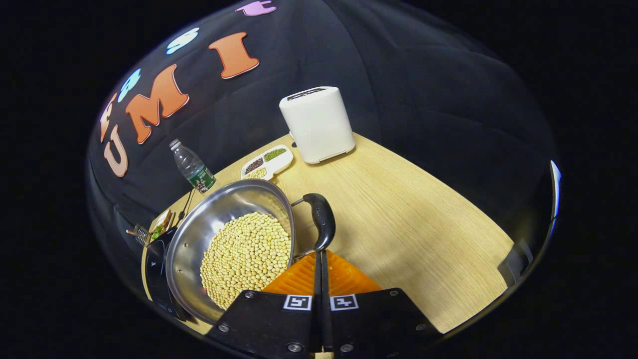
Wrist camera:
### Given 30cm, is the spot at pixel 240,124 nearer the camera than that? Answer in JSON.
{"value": false}

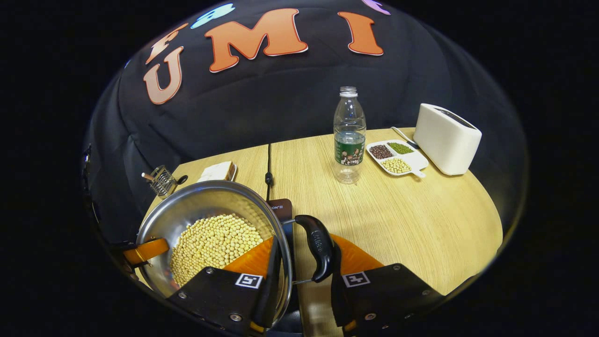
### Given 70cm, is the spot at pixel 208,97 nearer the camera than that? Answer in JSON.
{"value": true}

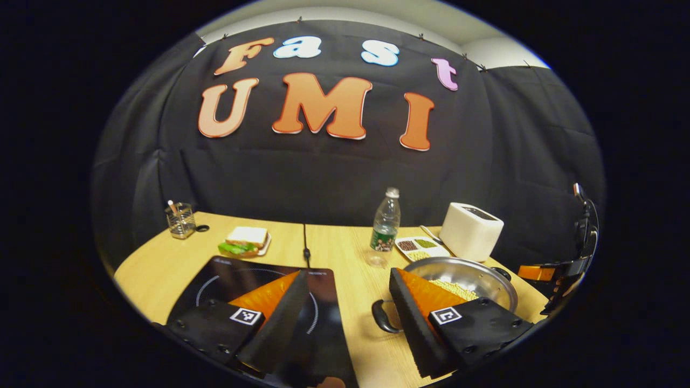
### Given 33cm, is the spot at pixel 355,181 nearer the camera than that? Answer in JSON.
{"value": false}

